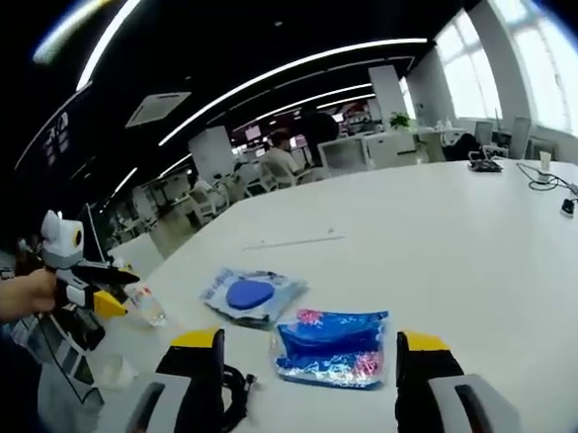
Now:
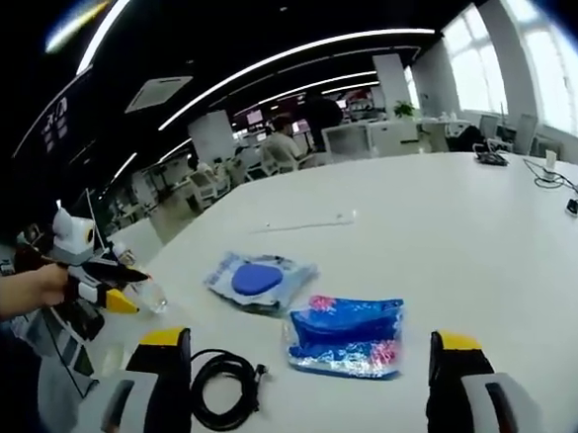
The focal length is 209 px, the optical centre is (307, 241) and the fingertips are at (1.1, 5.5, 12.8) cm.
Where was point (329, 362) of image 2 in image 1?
[315, 372]
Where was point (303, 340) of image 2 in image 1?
[291, 352]
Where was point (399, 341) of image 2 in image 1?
[382, 352]
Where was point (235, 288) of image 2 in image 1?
[229, 302]
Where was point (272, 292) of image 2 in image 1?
[263, 306]
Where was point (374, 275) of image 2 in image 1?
[363, 288]
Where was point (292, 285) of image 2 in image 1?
[282, 299]
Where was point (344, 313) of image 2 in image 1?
[330, 326]
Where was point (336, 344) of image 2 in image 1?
[322, 356]
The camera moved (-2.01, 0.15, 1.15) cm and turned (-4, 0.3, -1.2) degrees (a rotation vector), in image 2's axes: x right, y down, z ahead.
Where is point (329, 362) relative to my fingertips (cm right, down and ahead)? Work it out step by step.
In image 1: (315, 372)
Lens distortion: too large to triangulate
Depth ≈ 20.5 cm
Right of the camera ≈ 2.5 cm
Down from the camera ≈ 13.6 cm
Offset = (right, down, depth) - fingertips = (2.5, 13.6, 20.5) - (1.1, 5.5, 12.8) = (1.4, 8.1, 7.7) cm
Between the fingers? no
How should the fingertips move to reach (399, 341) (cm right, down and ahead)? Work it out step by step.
In image 1: (382, 352)
Lens distortion: too large to triangulate
Depth ≈ 19.5 cm
Right of the camera ≈ 10.2 cm
Down from the camera ≈ 11.1 cm
Offset = (right, down, depth) - fingertips = (10.2, 11.1, 19.5) - (1.1, 5.5, 12.8) = (9.1, 5.6, 6.7) cm
Between the fingers? no
